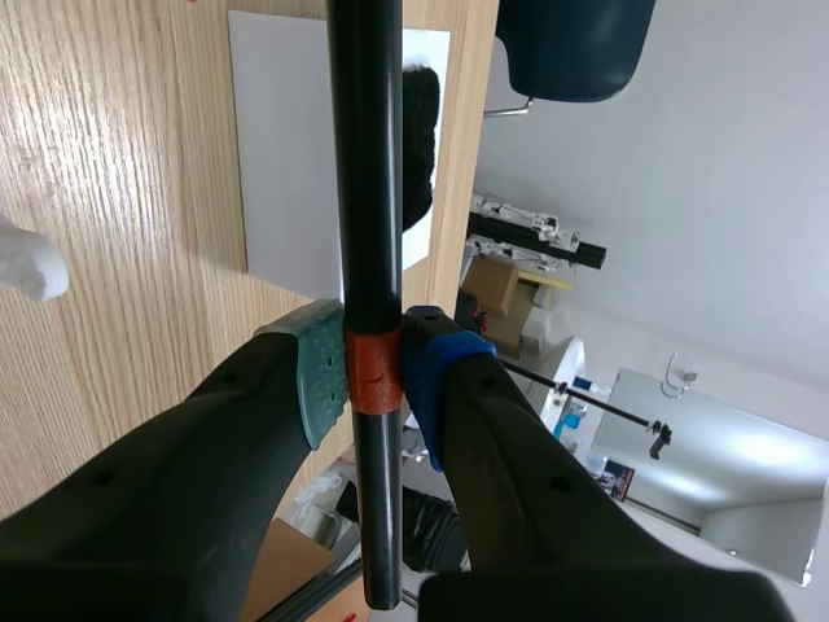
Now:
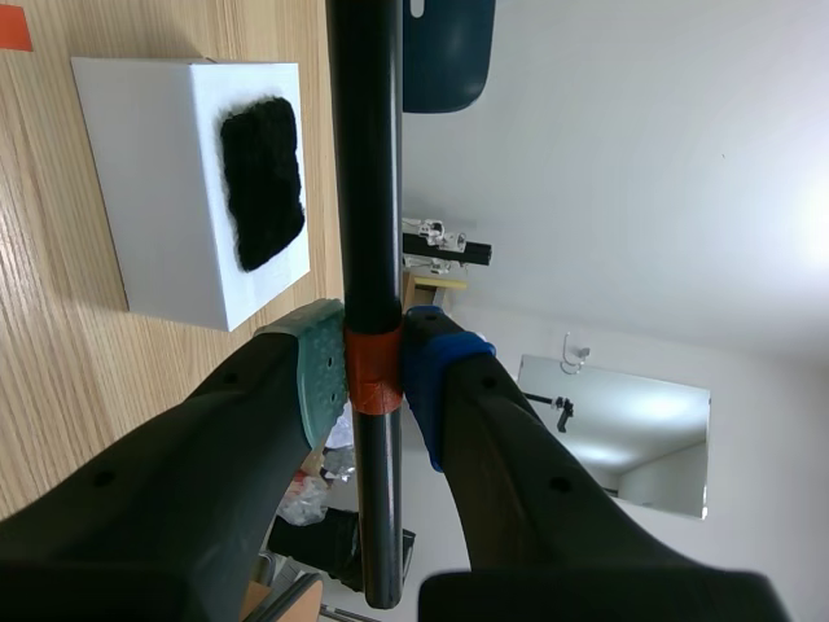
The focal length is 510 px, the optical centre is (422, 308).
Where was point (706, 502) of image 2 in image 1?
[810, 567]
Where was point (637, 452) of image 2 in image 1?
[731, 493]
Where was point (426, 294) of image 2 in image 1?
[528, 290]
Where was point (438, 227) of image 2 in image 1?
[552, 222]
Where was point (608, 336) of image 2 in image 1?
[719, 363]
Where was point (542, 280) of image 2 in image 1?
[654, 292]
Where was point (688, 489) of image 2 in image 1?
[788, 546]
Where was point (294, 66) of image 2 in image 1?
[446, 35]
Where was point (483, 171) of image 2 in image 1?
[609, 169]
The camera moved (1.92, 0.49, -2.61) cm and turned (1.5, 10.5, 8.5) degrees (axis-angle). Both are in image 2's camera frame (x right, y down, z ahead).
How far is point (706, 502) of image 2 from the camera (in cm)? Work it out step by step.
Match in image 1: (810, 567)
Lens distortion: small
Corrected for the turn = (810, 567) rotated by (-1.5, -10.5, -8.5) degrees = (713, 505)
Disparity in x = 713 - 706 = 7 px, too small to triangulate
Depth ≈ 233.5 cm
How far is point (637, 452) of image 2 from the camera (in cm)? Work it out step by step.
Match in image 1: (731, 493)
Lens distortion: small
Corrected for the turn = (731, 493) rotated by (-1.5, -10.5, -8.5) degrees = (639, 453)
Disparity in x = 639 - 637 = 2 px, too small to triangulate
Depth ≈ 256.1 cm
